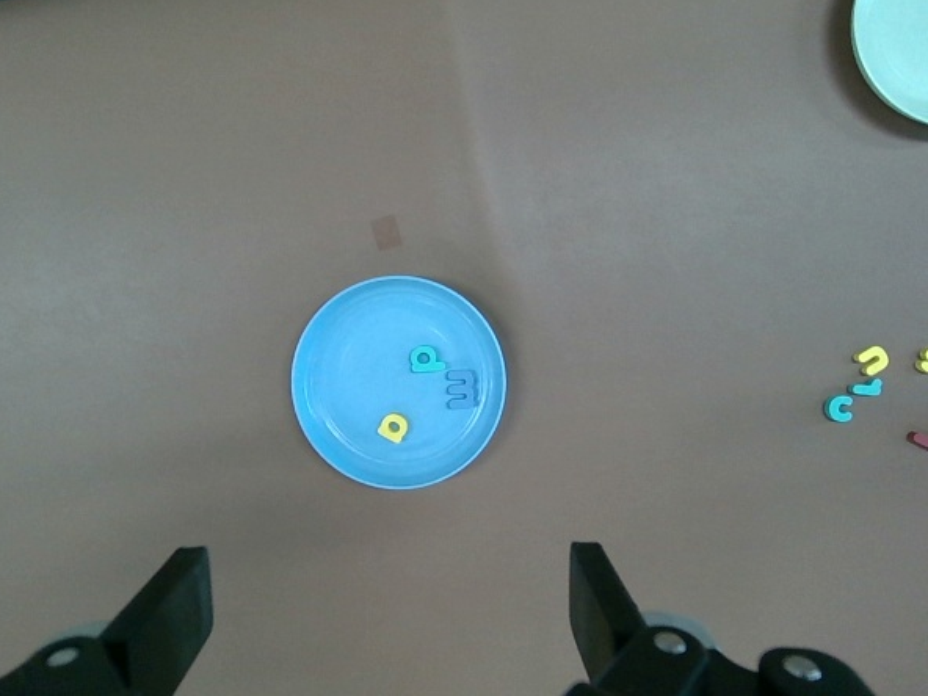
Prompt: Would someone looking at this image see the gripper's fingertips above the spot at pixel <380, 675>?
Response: yes

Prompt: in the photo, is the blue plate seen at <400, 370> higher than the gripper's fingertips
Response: yes

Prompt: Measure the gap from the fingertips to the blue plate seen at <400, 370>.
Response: 41.4cm

